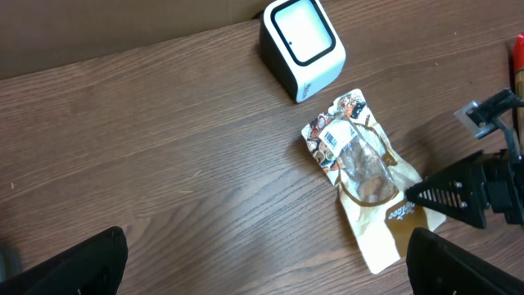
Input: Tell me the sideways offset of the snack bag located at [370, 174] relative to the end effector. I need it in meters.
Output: Approximately 0.153 m right.
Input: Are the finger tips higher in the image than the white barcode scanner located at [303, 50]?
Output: No.
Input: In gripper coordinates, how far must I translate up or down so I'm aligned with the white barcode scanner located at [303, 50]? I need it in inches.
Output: You'd move 1.3 in up.
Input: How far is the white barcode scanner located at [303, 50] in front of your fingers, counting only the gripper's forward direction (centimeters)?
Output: Something like 30.3 cm.
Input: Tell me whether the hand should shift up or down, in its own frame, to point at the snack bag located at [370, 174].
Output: Move the gripper down.
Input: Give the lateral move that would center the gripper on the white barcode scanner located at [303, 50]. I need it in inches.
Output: My estimate is 2.1 in right.
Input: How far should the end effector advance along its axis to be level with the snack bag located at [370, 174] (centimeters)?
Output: About 25.4 cm along the axis.
